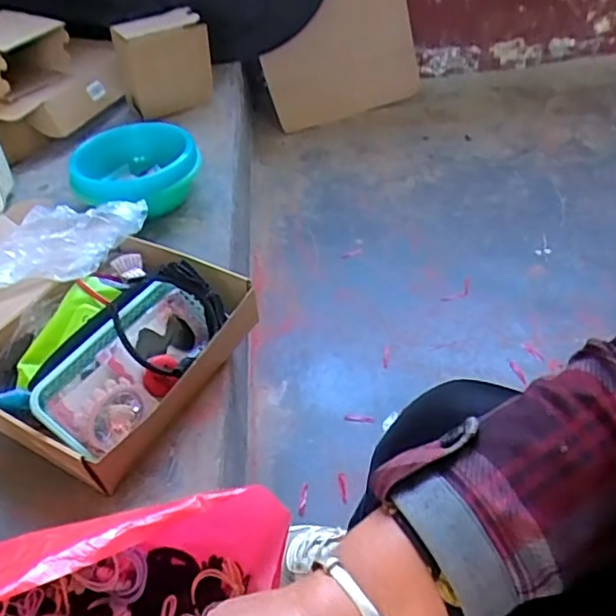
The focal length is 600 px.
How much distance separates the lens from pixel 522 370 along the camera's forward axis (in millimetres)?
1008

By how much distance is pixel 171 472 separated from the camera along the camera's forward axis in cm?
72.7

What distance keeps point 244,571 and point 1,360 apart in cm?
47.5

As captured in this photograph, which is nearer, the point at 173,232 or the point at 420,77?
the point at 173,232

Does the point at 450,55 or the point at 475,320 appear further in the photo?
the point at 450,55

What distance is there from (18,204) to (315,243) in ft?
2.104

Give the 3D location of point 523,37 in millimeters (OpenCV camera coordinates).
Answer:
(641, -807, 1774)

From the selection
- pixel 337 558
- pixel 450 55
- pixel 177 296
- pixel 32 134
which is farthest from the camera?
pixel 450 55

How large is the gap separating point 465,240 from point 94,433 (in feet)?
2.969

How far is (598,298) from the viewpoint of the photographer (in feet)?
3.710

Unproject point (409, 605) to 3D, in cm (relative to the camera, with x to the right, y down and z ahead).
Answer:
(4.8, 14.0, 28.1)

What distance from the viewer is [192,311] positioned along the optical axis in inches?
33.70

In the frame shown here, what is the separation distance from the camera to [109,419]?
2.255ft

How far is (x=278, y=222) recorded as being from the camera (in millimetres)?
1486

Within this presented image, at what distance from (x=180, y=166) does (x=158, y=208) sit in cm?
9.6

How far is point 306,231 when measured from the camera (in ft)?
4.684

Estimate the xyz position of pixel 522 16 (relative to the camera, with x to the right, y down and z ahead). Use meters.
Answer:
(0.630, -0.857, 1.750)

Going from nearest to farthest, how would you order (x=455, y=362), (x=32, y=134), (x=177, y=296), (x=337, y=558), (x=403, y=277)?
(x=337, y=558)
(x=177, y=296)
(x=455, y=362)
(x=403, y=277)
(x=32, y=134)

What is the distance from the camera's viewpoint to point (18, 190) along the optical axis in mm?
1297

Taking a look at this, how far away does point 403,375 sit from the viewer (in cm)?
105.5

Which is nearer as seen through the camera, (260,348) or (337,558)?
(337,558)

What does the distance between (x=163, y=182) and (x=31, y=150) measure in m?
0.506

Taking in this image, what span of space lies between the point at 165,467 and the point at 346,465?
0.305 meters
